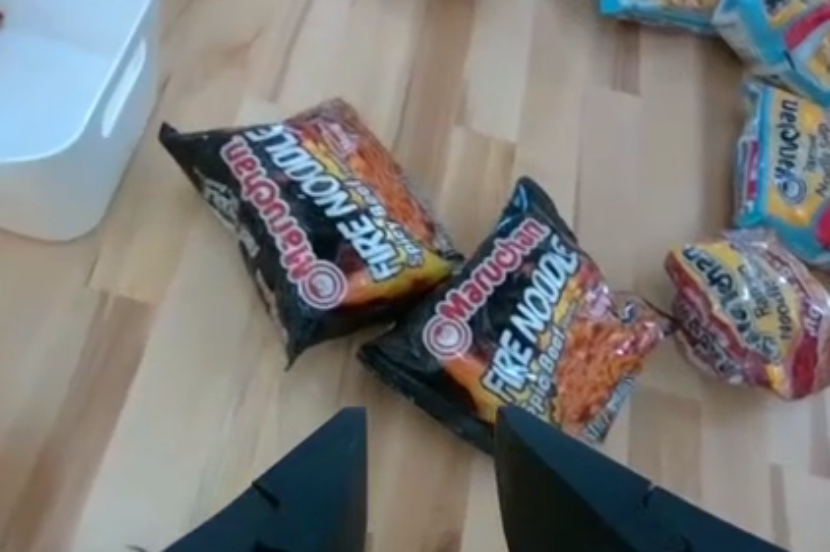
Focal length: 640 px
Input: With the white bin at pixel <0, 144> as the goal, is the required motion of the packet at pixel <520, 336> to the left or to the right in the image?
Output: left
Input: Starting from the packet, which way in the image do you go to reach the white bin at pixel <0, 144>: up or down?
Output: up
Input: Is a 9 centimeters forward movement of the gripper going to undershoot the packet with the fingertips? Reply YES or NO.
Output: YES.
